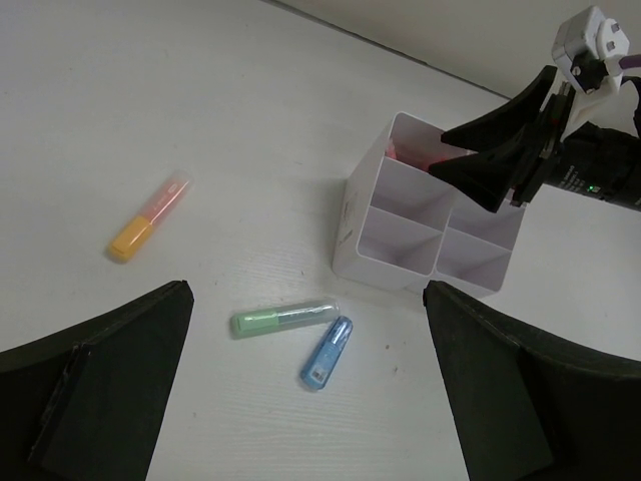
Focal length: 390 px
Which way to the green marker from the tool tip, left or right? left
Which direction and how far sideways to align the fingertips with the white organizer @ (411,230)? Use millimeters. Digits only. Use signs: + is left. -104
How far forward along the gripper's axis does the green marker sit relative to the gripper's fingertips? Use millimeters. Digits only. 111
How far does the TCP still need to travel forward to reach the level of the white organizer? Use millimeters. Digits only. 204
